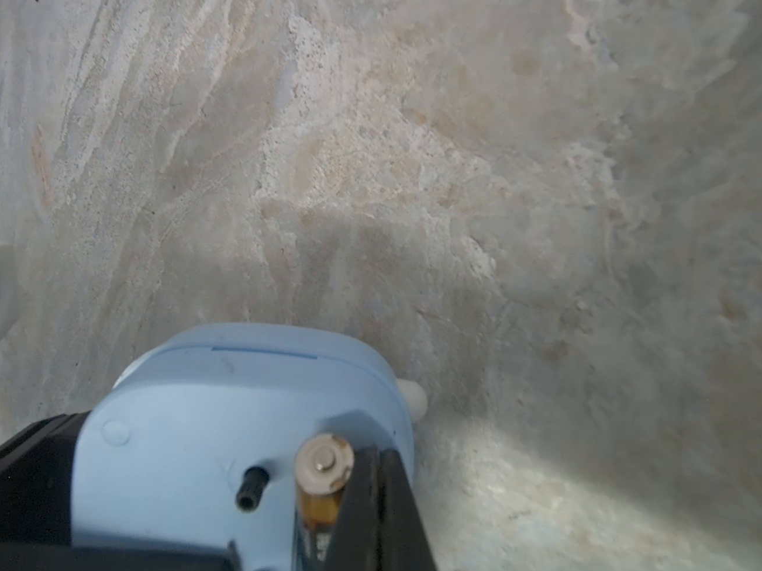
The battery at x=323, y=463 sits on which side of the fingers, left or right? Left, no doubt.
